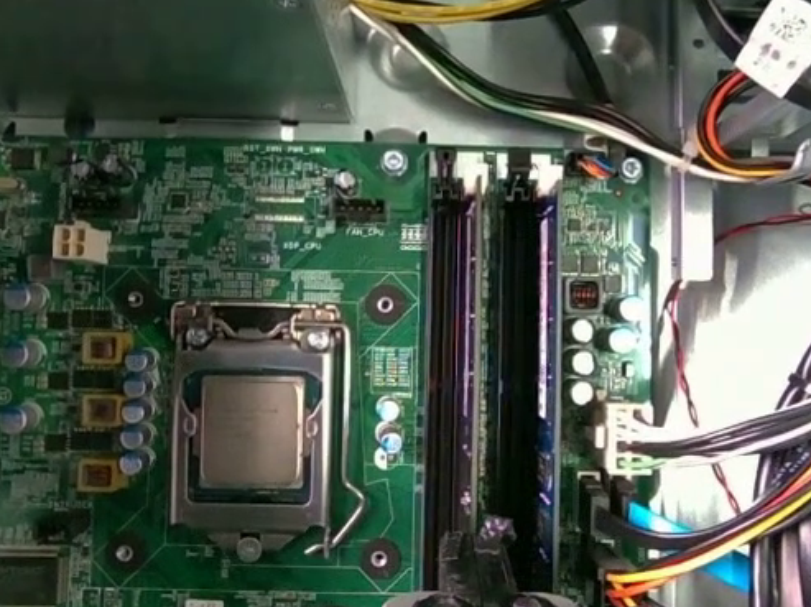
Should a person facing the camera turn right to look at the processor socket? Yes
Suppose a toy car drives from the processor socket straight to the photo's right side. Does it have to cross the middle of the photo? Yes
